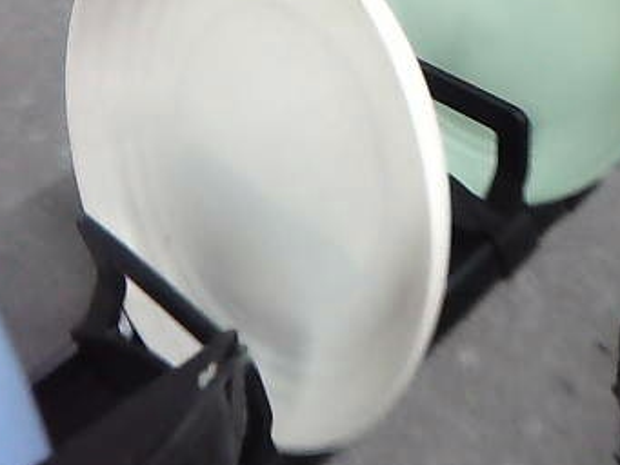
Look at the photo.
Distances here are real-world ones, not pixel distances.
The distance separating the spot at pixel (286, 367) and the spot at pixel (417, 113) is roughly 132 millimeters.
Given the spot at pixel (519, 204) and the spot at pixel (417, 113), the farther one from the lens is the spot at pixel (519, 204).
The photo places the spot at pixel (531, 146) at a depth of 342 millimeters.
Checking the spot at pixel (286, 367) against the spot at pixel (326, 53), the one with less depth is the spot at pixel (326, 53).
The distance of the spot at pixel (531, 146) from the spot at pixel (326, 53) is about 109 millimeters.
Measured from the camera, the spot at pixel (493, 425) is 332 millimeters away.
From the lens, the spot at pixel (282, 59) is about 303 millimeters away.
